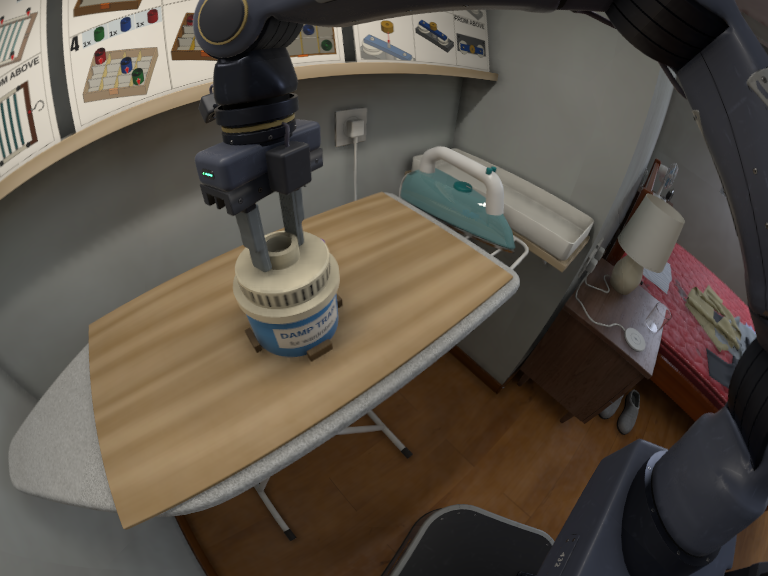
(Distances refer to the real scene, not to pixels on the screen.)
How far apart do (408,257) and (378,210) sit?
0.156 metres

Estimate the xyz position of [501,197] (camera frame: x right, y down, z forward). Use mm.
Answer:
(223, -172, 531)

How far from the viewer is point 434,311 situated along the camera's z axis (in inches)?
16.48

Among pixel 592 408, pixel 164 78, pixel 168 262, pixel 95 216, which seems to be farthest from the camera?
pixel 592 408

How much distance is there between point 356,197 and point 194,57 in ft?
1.663

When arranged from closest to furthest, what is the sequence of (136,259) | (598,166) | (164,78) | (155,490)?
(155,490) < (164,78) < (136,259) < (598,166)

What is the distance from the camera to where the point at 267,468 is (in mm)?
263

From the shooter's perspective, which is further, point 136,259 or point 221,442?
point 136,259

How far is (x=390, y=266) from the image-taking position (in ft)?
1.577

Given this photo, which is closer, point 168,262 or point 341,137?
point 168,262

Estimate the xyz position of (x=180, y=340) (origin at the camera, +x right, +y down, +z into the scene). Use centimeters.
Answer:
(-28.2, 7.3, 35.1)

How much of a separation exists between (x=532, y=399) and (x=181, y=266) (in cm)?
141.0

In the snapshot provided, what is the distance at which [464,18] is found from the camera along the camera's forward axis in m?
0.494

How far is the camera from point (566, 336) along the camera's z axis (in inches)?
36.37

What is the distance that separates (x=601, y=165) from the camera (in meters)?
0.556

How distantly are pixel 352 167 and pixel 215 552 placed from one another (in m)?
1.354

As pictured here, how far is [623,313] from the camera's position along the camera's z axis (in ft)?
2.808

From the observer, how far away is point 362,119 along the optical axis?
61.5 centimetres

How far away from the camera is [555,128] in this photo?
1.983 feet

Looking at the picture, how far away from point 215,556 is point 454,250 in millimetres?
1270

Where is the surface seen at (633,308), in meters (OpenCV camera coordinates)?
(0.943, 0.078, 0.876)

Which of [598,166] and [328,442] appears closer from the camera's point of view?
[598,166]

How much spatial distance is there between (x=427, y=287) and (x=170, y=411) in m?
0.392
